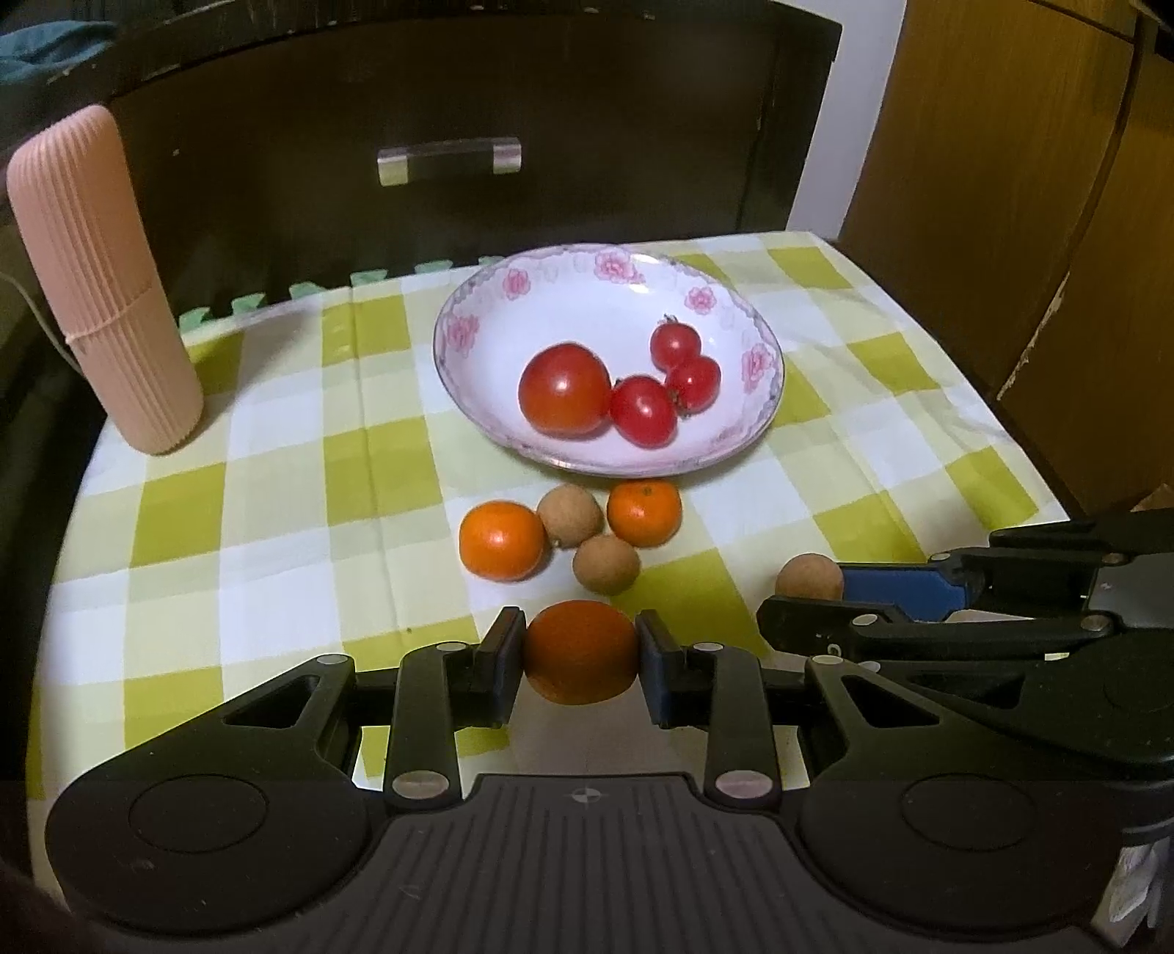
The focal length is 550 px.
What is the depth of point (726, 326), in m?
0.299
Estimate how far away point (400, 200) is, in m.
0.302
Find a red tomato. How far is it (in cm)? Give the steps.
Position in the image: (564, 389)
Edge pixels: (561, 437), (567, 343)
Span in pixels = sqrt((567 - 561)^2 + (437 - 343)^2) = 94 px
Real span: about 4.2 cm
Depth = focal length * real span / span in pixels = 550 * 4.2 / 94 = 24.6 cm
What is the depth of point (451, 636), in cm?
20.2
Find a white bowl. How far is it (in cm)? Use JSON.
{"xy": [596, 296], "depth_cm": 31.8}
